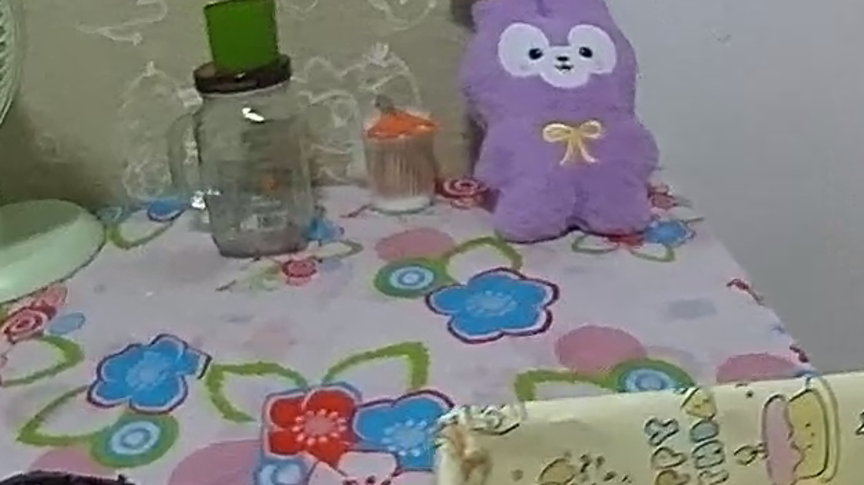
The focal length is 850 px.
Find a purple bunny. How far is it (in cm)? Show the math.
Pixel: (546, 76)
Endpoints: (482, 124), (633, 97)
Apparent size = sqrt((633 - 482)^2 + (124 - 97)^2) = 153 px
Physical size: about 11.8 cm
Depth = focal length * physical size / apparent size = 850 * 11.8 / 153 = 65.6 cm
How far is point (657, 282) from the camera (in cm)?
55.6
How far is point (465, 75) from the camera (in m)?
0.658
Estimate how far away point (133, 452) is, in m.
0.427
